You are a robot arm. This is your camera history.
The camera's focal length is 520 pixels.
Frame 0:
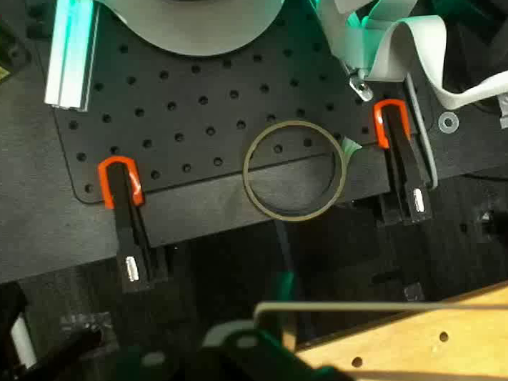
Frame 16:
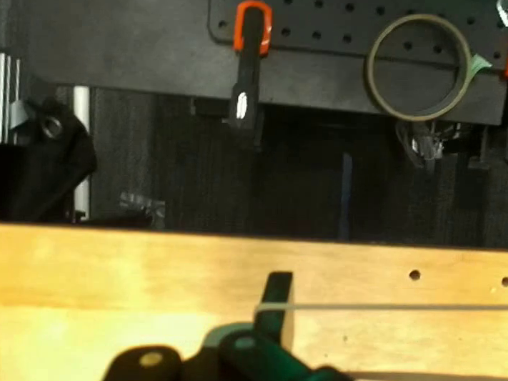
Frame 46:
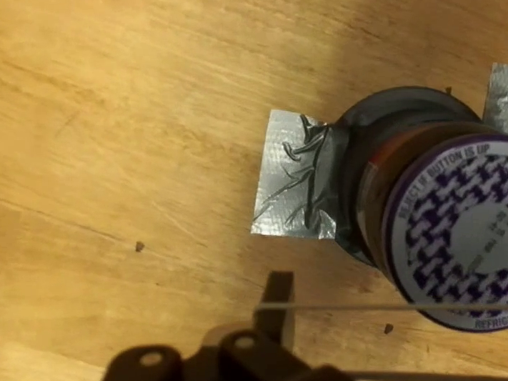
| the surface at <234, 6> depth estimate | 28.6 centimeters. |
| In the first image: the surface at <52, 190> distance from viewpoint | 45.0 centimeters. |
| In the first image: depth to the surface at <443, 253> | 127.7 centimeters. |
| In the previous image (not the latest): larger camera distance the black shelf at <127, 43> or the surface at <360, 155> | The surface at <360, 155>. |
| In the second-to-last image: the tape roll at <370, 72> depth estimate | 43.1 centimeters. |
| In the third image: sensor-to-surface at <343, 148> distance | 28.9 centimeters. |
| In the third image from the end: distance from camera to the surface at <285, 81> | 44.6 centimeters. |
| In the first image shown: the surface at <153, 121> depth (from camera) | 44.5 centimeters. |
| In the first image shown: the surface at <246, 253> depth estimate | 127.7 centimeters. |
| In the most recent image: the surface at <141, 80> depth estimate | 29.6 centimeters. |
